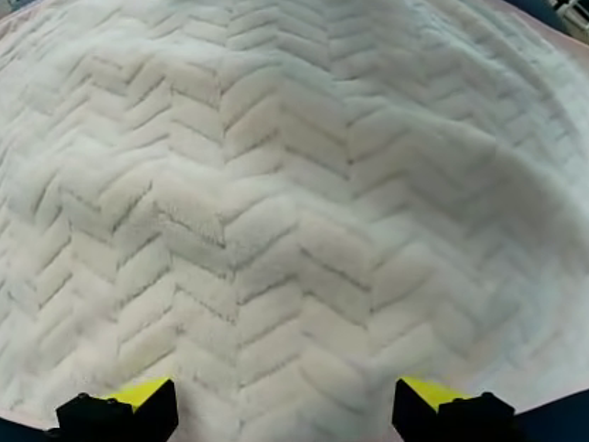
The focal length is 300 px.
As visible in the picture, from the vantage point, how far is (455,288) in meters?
0.114

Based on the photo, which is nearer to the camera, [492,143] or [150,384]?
[150,384]

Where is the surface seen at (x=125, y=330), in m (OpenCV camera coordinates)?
(-0.069, 0.042, 0.102)

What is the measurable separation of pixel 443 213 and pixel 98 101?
0.177m

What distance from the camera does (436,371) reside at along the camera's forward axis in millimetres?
106

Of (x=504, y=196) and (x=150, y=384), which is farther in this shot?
(x=504, y=196)

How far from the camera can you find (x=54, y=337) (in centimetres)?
9.7

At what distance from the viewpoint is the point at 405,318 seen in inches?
4.34

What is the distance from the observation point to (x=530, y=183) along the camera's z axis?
0.130 m

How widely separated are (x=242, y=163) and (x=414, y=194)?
0.239 ft

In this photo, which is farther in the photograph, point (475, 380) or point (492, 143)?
point (492, 143)

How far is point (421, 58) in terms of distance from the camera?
144 mm

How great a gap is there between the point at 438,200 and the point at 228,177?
0.090m

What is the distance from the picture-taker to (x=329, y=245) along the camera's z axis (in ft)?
0.374

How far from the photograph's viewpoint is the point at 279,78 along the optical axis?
13.0 centimetres

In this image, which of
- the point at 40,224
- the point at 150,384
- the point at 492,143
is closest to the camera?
the point at 150,384

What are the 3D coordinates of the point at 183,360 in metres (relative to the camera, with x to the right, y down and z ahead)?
(-0.043, 0.053, 0.101)

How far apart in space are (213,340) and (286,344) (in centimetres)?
2.8

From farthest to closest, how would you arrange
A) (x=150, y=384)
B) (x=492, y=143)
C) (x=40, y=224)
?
(x=492, y=143), (x=40, y=224), (x=150, y=384)

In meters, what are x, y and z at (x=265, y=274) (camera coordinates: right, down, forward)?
(-0.011, 0.020, 0.110)

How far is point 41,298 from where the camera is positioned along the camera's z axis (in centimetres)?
10.1

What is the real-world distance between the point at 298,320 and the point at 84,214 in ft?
0.342

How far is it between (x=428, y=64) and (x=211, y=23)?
12.2 cm
